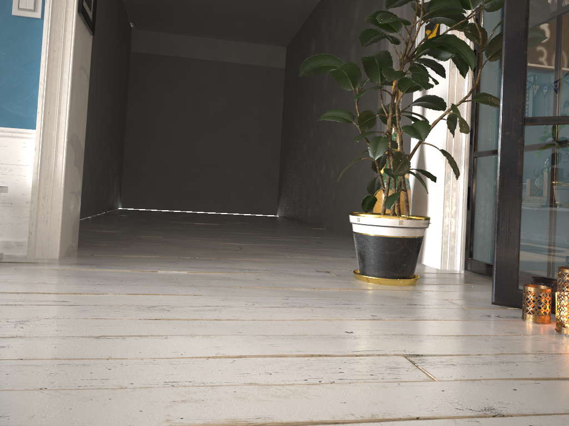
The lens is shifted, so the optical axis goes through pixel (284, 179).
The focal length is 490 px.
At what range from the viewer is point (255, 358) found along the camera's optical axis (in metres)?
1.06

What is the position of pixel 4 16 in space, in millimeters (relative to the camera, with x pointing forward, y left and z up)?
(2295, 1309, 763)

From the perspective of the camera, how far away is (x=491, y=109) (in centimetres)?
257

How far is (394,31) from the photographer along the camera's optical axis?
7.40ft

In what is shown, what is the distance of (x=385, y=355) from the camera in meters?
1.13

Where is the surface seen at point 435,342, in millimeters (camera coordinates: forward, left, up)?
(1251, -385, -416)

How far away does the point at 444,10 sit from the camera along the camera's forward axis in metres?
2.17

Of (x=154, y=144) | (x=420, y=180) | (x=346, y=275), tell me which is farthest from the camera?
(x=154, y=144)

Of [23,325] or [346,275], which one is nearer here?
[23,325]

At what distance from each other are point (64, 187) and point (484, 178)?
211 cm

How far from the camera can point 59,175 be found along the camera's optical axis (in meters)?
2.30

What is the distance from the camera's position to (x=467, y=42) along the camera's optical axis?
8.98 ft

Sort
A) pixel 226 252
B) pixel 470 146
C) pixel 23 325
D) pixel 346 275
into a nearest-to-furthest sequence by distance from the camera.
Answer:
pixel 23 325, pixel 346 275, pixel 470 146, pixel 226 252

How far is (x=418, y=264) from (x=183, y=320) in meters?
1.82

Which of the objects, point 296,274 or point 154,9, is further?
point 154,9

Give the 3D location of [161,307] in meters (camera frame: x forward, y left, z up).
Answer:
(1.46, 0.37, -0.38)

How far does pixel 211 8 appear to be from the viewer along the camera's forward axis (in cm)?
707

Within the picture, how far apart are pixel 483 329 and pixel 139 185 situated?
24.3ft

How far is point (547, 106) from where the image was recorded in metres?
1.68

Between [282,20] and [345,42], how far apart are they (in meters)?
2.33

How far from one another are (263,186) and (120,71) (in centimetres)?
301

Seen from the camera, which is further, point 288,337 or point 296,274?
point 296,274

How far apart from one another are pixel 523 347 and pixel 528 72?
958 mm
